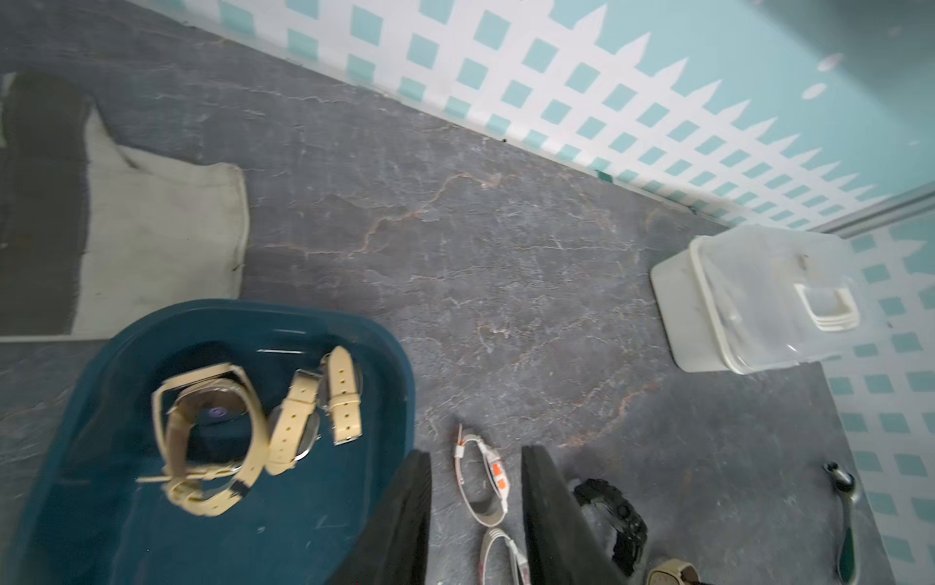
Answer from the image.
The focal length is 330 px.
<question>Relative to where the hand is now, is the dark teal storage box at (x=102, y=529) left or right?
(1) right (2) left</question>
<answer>2</answer>
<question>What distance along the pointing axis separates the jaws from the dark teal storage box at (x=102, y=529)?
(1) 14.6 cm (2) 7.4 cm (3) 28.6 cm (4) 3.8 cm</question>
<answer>4</answer>
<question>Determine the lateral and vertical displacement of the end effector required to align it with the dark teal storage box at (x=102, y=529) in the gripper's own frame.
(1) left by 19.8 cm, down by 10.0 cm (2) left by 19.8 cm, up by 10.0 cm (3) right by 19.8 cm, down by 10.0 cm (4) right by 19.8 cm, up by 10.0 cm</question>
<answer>1</answer>
